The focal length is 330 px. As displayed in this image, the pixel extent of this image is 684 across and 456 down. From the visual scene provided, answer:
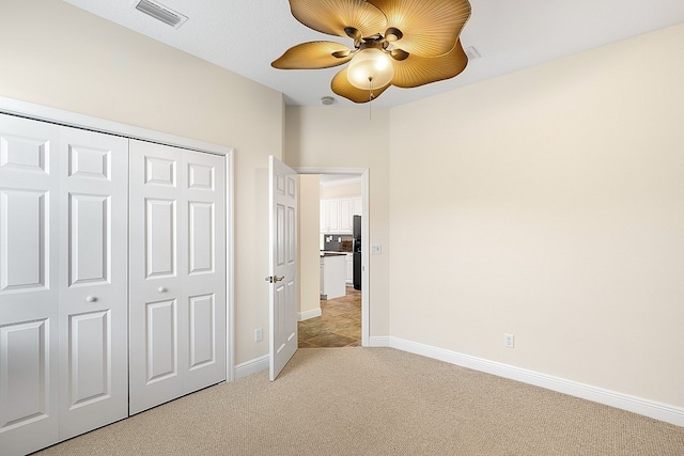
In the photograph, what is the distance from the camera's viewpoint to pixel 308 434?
222cm

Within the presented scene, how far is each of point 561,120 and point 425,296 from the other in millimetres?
2070

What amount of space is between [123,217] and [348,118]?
2528 mm

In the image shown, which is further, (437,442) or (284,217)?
(284,217)

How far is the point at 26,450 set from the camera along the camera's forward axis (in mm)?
1973

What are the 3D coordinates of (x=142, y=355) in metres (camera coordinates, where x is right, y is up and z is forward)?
(-1.48, -0.94, 2.47)

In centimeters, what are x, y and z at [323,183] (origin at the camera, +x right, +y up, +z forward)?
(-50, 120, 891)

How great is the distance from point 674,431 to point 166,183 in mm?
4014

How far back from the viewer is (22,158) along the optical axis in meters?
1.96

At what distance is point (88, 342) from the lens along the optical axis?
2.21 m

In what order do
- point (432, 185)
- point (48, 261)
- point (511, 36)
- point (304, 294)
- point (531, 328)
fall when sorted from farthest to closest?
1. point (304, 294)
2. point (432, 185)
3. point (531, 328)
4. point (511, 36)
5. point (48, 261)

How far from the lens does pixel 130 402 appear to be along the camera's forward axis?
241cm

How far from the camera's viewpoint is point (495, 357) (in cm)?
315

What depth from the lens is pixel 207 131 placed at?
2869 mm

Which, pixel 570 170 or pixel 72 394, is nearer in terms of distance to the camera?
pixel 72 394

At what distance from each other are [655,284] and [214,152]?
3.58 m

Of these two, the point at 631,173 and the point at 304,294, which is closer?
the point at 631,173

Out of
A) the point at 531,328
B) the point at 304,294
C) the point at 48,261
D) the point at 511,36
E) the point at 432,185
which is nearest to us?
the point at 48,261

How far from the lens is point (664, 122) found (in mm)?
2385

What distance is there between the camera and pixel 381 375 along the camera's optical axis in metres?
3.13

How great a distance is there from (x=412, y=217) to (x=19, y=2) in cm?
344

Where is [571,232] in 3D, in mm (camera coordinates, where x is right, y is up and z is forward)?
(1894, -35, 2756)

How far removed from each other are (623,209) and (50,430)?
421 cm
